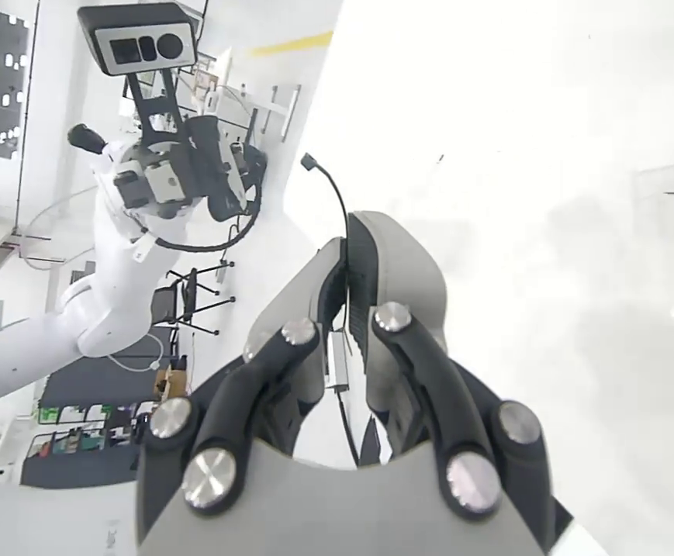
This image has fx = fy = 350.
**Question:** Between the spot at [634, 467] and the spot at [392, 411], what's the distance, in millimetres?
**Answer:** Close to 231 millimetres.

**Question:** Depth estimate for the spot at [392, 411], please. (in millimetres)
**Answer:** Maybe 94 millimetres.

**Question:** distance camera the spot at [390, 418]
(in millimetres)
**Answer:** I'd estimate 95 millimetres.

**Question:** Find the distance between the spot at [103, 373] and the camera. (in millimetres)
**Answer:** It's roughly 4000 millimetres from the lens.

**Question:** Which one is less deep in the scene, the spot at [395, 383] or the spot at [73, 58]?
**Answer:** Going with the spot at [395, 383].

